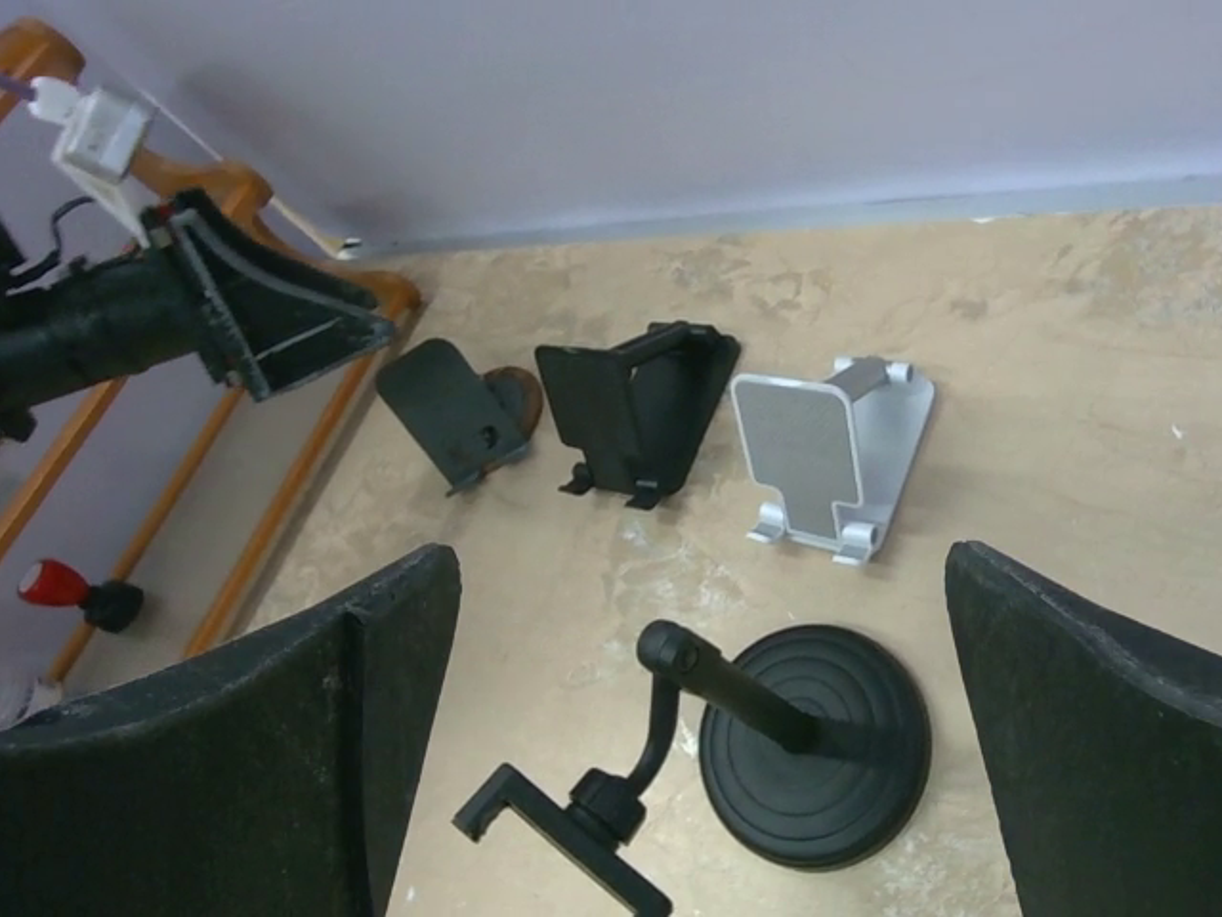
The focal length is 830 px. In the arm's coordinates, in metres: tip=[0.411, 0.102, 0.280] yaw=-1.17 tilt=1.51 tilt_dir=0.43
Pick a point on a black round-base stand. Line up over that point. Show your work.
Black round-base stand: at (816, 807)
Spot straight below the gripper: (991, 832)
Gap right in the image ≈ -0.070 m
Gap up in the image ≈ 0.014 m
Image right, in the arm's axes = (cos(yaw), sin(yaw)) = (cos(-1.17), sin(-1.17)) = (0.390, -0.921)
Image up, in the arm's axes = (-sin(yaw), cos(yaw)) = (0.921, 0.390)
Move = gap right · image right + gap up · image up = -0.070 · (0.390, -0.921) + 0.014 · (0.921, 0.390) = (-0.014, 0.070) m
Target = tip + move = (0.411, 0.102) + (-0.014, 0.070) = (0.397, 0.172) m
Length of the move = √((-0.014)² + 0.070²) = 0.071 m
Lined up already (within 0.02 m)? 0.071 ≥ 0.02, so no
